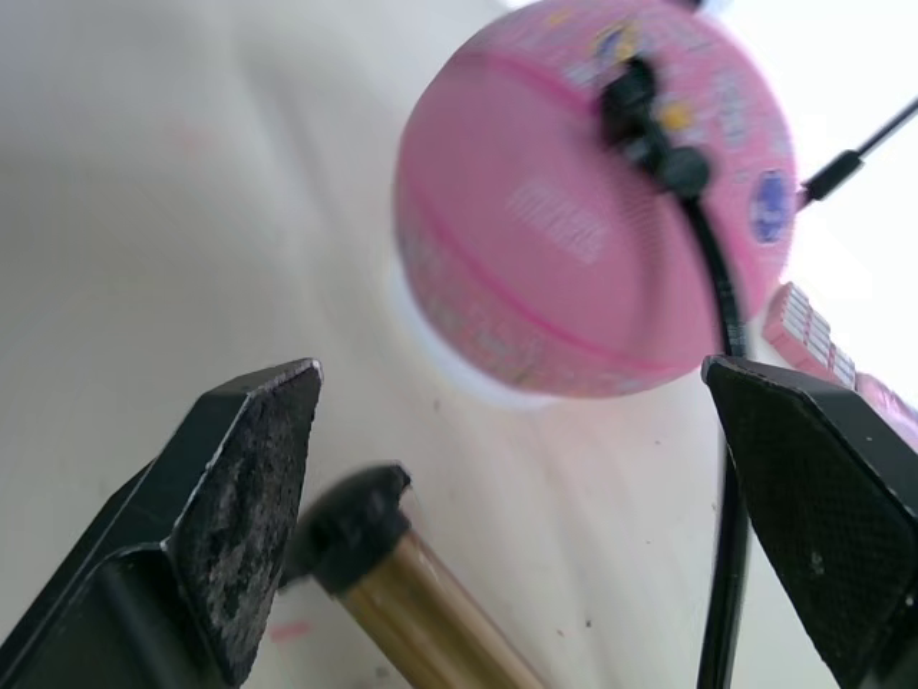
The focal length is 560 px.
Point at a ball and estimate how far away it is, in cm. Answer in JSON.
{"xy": [565, 254], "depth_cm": 18.8}
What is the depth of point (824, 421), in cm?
6.9
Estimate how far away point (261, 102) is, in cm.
29.8
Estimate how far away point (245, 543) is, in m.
0.069
